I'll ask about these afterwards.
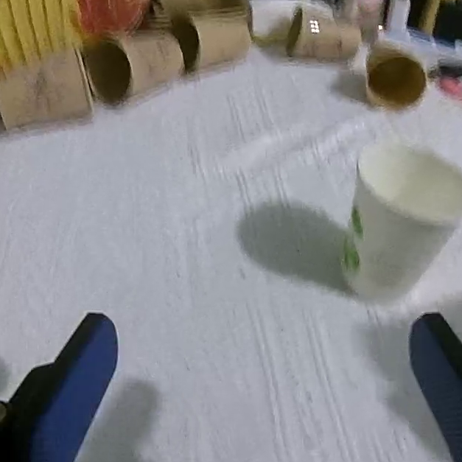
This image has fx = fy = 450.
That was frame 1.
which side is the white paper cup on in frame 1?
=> right
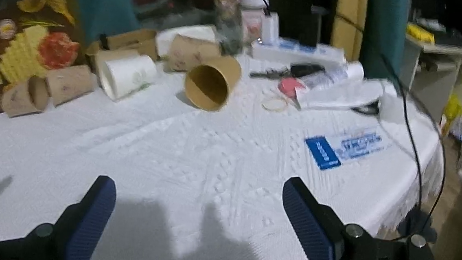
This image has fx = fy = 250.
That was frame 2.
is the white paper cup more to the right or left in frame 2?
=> left
